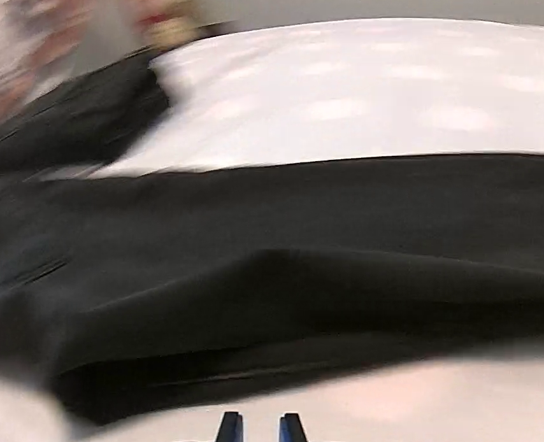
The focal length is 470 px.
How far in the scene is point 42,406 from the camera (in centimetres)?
23.2

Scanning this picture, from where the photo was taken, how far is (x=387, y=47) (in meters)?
0.731

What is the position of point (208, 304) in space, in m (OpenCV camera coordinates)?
(-0.027, 0.035, 0.199)

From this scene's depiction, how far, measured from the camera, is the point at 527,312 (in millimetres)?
204

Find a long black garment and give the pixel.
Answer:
(334,239)

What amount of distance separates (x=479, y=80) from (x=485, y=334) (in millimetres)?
434

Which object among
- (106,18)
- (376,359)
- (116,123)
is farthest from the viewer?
(106,18)

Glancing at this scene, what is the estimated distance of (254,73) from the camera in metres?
0.718

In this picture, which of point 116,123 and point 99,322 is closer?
point 99,322

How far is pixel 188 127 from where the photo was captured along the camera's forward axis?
56.0 cm

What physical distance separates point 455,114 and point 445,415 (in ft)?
1.166

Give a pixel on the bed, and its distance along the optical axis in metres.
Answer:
[237, 116], 0.554 metres

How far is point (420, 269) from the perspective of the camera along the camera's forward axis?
20.2cm

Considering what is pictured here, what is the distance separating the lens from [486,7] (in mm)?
1511

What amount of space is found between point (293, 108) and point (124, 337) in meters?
0.398

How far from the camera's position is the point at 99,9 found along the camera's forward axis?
1.771 meters

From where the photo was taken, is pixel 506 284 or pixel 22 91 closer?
pixel 506 284

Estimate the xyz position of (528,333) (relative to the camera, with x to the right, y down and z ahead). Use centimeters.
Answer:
(12.4, 4.9, 20.2)

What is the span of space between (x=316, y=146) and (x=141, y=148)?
8.67 inches
